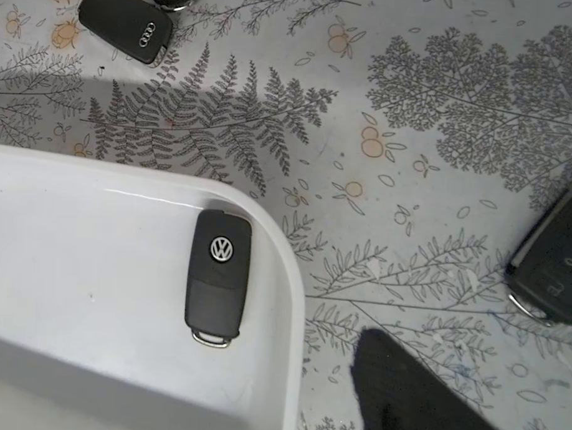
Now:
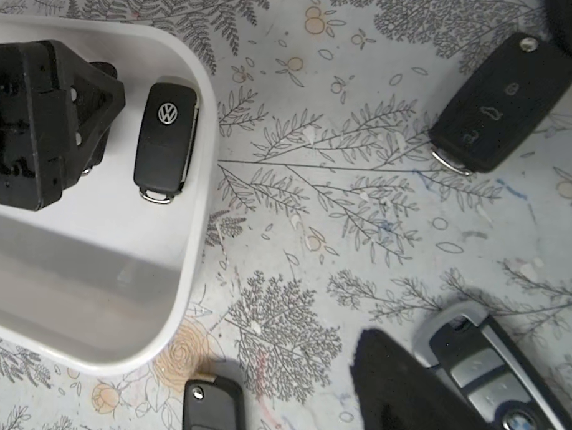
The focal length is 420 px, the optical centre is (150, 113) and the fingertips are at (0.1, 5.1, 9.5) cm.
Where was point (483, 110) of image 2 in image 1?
[567, 261]
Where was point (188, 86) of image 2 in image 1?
[243, 218]
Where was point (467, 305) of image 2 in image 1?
out of view
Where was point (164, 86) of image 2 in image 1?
[215, 215]
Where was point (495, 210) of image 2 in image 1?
out of view
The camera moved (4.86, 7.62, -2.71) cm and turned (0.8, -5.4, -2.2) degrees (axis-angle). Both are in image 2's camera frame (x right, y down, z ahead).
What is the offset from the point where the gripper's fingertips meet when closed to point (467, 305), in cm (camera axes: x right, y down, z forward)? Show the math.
In image 1: out of view, so can't triangulate
Estimated depth ≈ 20.0 cm
Right of the camera ≈ 15.2 cm
Down from the camera ≈ 8.5 cm
Offset = (right, down, depth) - fingertips = (15.2, 8.5, 20.0) - (0.1, 5.1, 9.5) = (15.1, 3.4, 10.5) cm
Is that point where the fingertips would close? no
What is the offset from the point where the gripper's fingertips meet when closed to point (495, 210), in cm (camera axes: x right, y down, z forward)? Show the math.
In image 1: out of view, so can't triangulate
Estimated depth ≈ 20.8 cm
Right of the camera ≈ 17.1 cm
Down from the camera ≈ 4.5 cm
Offset = (right, down, depth) - fingertips = (17.1, 4.5, 20.8) - (0.1, 5.1, 9.5) = (17.0, -0.6, 11.3) cm
Is that point where the fingertips would close? no
